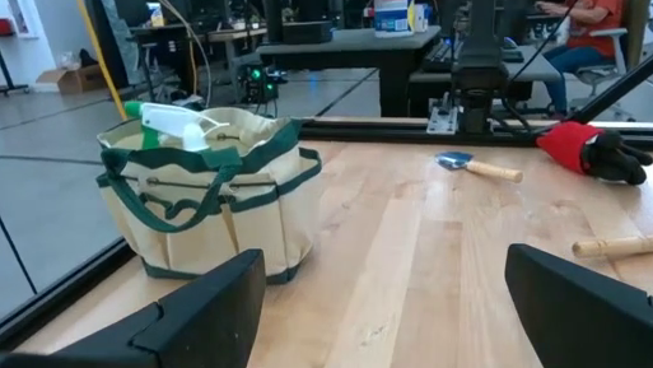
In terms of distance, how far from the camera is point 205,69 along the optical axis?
178.32 inches

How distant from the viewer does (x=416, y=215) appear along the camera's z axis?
49.8 centimetres

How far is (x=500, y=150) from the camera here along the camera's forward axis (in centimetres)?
67.8

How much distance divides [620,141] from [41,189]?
3460 millimetres

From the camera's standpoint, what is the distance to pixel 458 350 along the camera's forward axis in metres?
0.302

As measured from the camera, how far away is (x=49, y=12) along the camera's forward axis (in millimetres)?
5267

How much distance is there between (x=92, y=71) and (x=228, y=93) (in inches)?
98.98

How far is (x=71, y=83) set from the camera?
5563 millimetres

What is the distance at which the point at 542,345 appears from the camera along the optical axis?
0.289 ft

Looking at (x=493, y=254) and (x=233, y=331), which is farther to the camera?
(x=493, y=254)

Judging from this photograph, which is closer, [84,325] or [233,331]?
[233,331]

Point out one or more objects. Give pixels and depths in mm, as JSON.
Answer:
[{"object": "green sprayer", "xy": [181, 120], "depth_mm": 360}]

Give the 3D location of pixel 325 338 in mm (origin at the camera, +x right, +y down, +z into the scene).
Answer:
(-1, 122, 325)

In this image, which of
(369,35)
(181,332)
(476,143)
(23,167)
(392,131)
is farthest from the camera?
(23,167)

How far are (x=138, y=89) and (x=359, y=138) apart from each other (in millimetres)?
4547

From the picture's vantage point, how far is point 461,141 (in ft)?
2.354

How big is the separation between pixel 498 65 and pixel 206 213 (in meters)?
0.547

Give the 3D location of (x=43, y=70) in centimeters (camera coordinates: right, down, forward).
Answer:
(-363.4, -146.0, 544.1)
